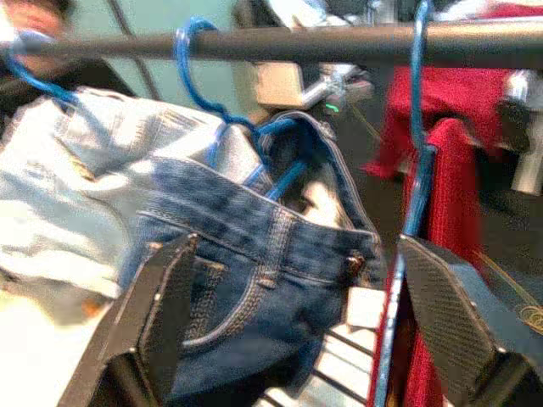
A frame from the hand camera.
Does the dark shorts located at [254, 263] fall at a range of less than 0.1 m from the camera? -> no
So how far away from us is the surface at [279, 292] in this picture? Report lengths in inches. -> 8.5 in
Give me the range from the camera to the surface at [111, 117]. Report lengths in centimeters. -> 31.9 cm
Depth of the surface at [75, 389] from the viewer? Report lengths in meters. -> 0.061 m
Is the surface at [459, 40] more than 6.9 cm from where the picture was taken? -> yes
